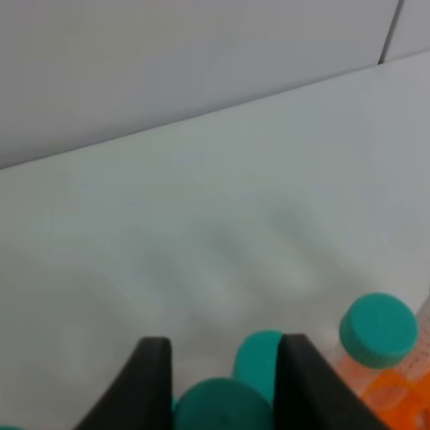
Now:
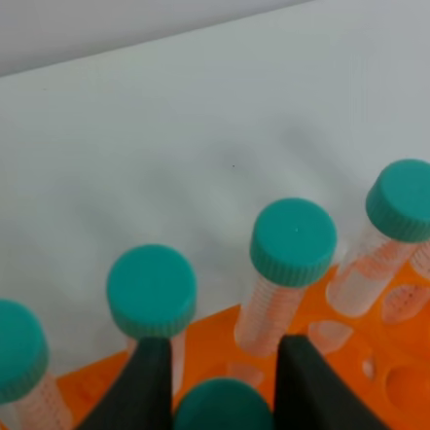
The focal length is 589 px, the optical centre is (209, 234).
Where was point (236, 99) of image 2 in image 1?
[231, 184]
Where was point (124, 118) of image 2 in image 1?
[125, 202]
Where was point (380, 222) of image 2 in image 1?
[351, 348]
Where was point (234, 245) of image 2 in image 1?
[226, 331]
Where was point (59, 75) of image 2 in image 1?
[66, 159]
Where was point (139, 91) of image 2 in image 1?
[140, 176]
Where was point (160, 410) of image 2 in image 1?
on the gripper
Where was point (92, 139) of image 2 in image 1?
[95, 223]
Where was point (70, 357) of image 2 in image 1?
out of view
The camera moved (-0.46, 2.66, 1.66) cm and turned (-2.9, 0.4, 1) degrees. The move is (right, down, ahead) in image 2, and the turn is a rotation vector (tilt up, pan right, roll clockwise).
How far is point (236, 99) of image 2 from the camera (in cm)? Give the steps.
In image 1: (231, 184)
Lens distortion: small
Without the rotation = (231, 184) rotated by (2.9, -0.4, -1) degrees = (226, 153)
Shift in y = 153 - 99 = 54 px
Pixels from centre = 153 - 234 = -81 px
Depth = (focal length * move down - pixels from centre * move ahead) / shift = (589 * 2.66 - (-81) * 1.66) / 54 = (1566.74 - (-134.46)) / 54 = 1701.2 / 54 = 31.5 cm
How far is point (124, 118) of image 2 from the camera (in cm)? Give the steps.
In image 1: (125, 202)
Lens distortion: small
Without the rotation = (125, 202) rotated by (2.9, -0.4, -1) degrees = (120, 173)
Shift in y = 173 - 118 = 55 px
Pixels from centre = 173 - 234 = -61 px
Depth = (focal length * move down - pixels from centre * move ahead) / shift = (589 * 2.66 - (-61) * 1.66) / 55 = (1566.74 - (-101.26)) / 55 = 1668 / 55 = 30.3 cm
